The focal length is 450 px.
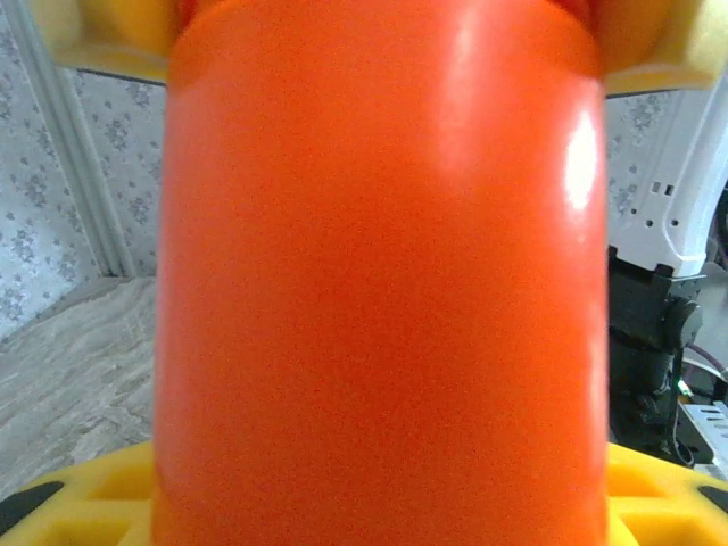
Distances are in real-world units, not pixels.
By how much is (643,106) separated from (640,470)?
679 mm

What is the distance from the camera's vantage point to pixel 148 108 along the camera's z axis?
693mm

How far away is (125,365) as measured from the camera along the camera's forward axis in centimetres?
54.2

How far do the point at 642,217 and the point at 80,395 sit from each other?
0.599m

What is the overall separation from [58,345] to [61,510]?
0.654 meters

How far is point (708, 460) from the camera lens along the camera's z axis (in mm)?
375

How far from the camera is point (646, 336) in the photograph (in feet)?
1.274

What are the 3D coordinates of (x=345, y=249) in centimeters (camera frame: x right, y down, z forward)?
(-0.2, -0.2, 4.4)

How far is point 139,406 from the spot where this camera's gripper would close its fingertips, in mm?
470

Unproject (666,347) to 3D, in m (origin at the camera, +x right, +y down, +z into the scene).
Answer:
(0.266, 0.066, 0.397)

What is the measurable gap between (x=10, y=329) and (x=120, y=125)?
34.4 centimetres

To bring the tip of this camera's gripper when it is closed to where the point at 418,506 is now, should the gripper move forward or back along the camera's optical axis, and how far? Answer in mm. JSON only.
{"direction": "back", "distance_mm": 48}

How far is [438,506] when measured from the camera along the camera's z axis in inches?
1.77

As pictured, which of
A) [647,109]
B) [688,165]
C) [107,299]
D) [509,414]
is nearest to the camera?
[509,414]

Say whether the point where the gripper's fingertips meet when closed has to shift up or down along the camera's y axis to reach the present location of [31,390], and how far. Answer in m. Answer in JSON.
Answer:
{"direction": "down", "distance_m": 0.100}

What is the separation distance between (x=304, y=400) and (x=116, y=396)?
54.1cm

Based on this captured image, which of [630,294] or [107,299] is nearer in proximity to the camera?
[630,294]

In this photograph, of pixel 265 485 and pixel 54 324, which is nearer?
pixel 265 485

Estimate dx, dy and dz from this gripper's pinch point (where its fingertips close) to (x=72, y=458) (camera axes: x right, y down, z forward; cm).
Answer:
(-28.3, 14.1, 32.5)

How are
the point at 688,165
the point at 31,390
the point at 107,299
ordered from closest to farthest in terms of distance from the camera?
the point at 688,165, the point at 31,390, the point at 107,299

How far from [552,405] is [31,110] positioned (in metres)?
0.854

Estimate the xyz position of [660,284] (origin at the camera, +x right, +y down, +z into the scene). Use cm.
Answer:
(24.2, 0.9, 36.8)

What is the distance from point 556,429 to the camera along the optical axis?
0.154 ft

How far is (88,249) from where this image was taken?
0.775 metres

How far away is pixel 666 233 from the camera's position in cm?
36.5

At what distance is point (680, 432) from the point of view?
0.401 metres
